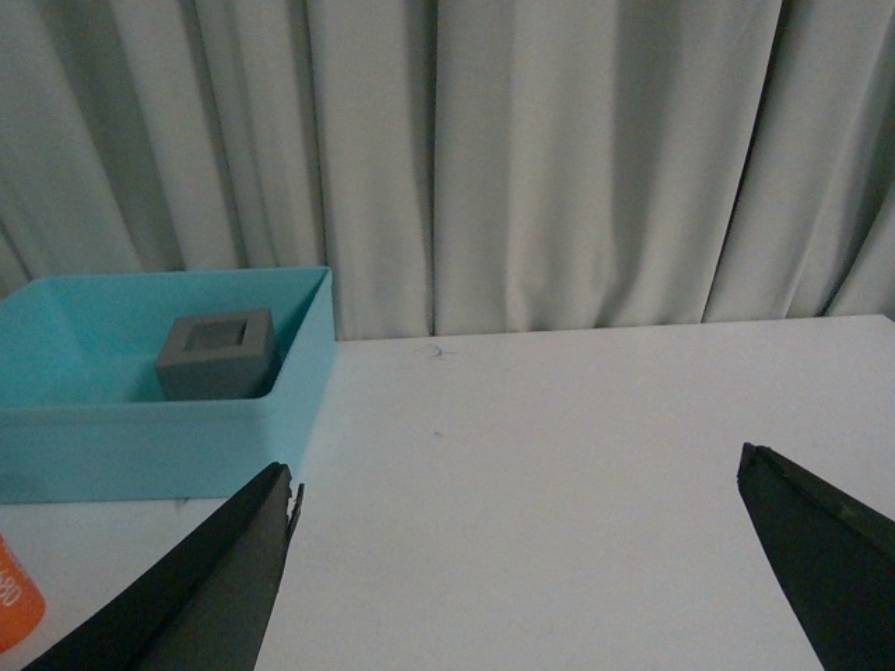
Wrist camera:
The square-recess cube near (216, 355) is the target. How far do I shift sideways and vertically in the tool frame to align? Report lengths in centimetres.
Left by 21.2 cm, down by 18.3 cm.
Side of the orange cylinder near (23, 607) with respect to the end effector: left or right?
Left.
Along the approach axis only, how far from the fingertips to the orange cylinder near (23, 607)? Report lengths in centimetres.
14.6 cm.
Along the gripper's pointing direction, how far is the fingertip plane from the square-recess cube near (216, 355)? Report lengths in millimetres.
337 mm.
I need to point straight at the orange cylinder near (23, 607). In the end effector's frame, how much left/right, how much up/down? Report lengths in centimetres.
Left by 28.3 cm, down by 25.7 cm.
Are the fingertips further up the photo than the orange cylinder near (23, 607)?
Yes.
